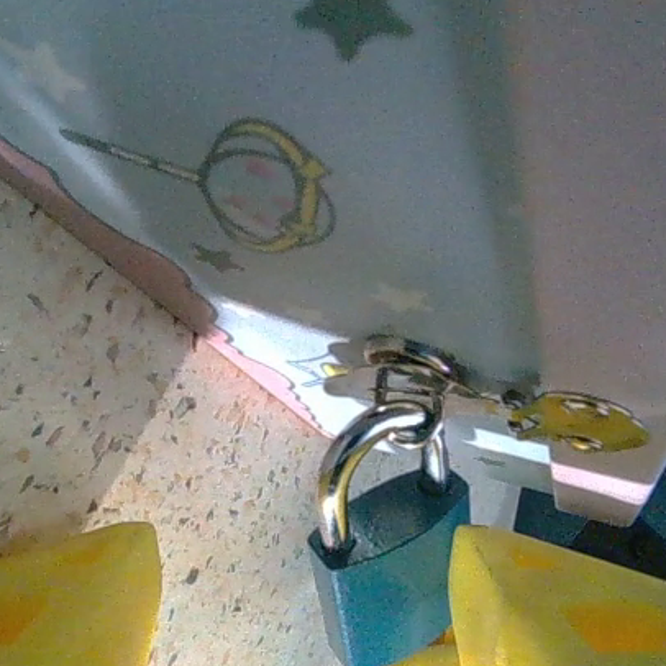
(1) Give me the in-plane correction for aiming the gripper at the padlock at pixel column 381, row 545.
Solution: Go 1.1 cm right and 0.6 cm up.
